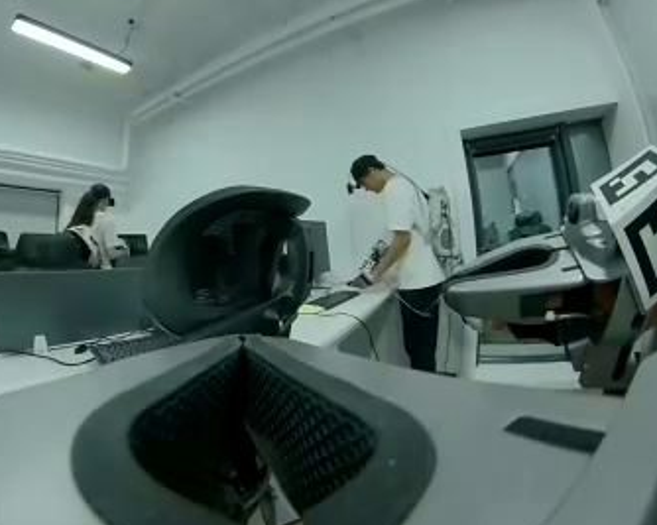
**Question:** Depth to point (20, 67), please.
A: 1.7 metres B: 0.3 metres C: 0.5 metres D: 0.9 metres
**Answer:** A

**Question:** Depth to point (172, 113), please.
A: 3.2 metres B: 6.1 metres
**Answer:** A

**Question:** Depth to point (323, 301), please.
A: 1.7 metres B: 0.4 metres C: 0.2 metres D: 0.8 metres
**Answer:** A

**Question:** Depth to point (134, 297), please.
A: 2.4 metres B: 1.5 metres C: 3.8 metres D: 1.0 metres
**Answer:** D

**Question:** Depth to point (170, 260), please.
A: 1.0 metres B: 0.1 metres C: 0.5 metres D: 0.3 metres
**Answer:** D

